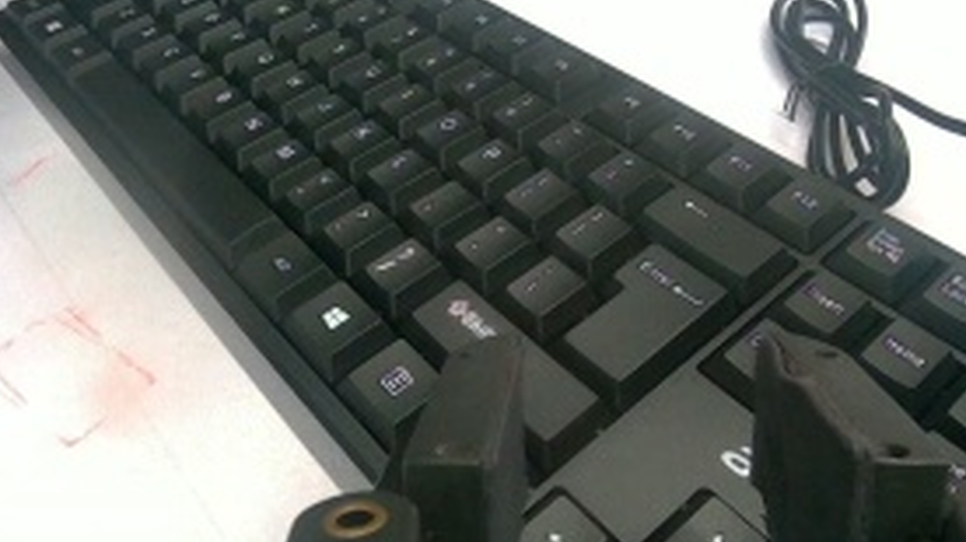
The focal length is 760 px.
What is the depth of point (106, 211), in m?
0.224
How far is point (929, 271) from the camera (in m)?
0.166
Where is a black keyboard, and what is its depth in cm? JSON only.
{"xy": [421, 187], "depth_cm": 19.2}
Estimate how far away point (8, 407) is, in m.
0.179
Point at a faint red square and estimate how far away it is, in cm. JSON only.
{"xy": [57, 372], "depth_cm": 18.6}
